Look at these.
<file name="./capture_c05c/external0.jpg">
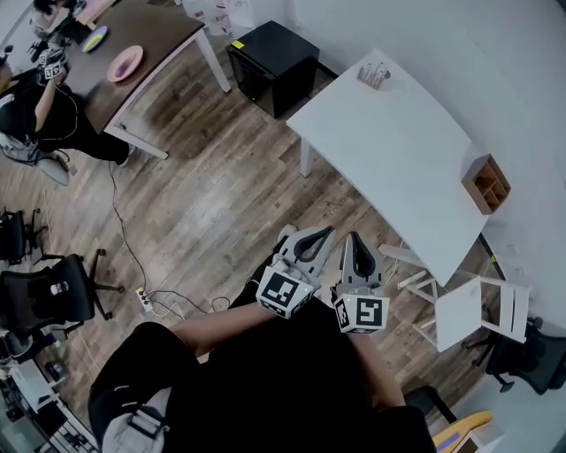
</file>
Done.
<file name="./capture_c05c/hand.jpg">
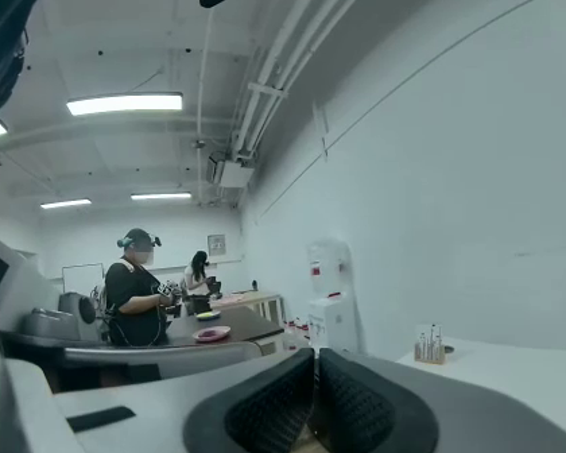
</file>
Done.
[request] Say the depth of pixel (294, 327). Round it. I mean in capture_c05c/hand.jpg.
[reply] Roughly 2.1 m
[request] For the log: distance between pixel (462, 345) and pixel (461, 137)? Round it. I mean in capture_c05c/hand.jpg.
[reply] Roughly 0.9 m
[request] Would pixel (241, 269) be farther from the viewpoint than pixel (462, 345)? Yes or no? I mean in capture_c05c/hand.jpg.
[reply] Yes
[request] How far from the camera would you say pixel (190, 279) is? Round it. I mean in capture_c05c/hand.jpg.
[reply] Roughly 3.1 m
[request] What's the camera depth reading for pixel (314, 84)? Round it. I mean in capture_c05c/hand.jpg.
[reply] Roughly 2.0 m
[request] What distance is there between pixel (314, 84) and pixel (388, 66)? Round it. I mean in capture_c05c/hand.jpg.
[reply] Roughly 1.1 m
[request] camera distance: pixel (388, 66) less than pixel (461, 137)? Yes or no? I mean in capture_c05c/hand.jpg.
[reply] No
